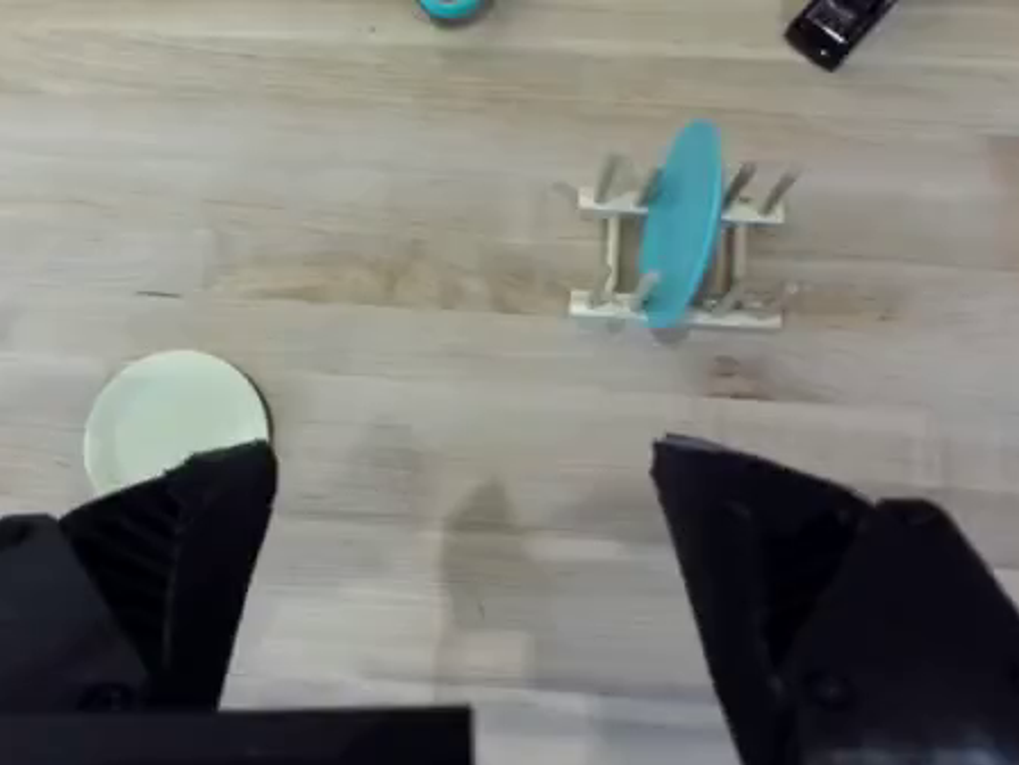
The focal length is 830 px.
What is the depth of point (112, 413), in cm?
52.4
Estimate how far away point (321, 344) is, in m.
0.526
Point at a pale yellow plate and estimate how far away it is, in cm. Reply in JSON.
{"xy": [178, 408], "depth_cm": 52.3}
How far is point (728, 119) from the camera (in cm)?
54.1
